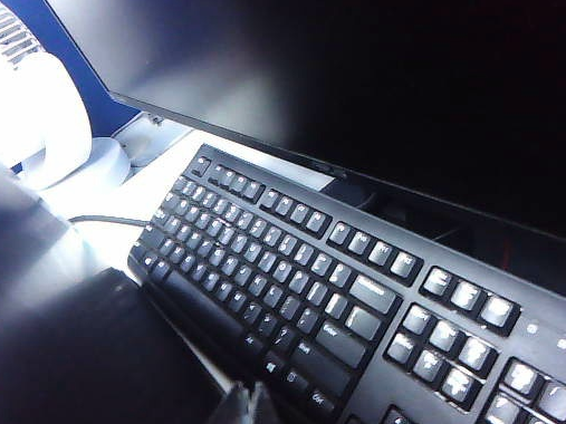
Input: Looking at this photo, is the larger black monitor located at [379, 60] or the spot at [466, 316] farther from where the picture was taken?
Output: The spot at [466, 316].
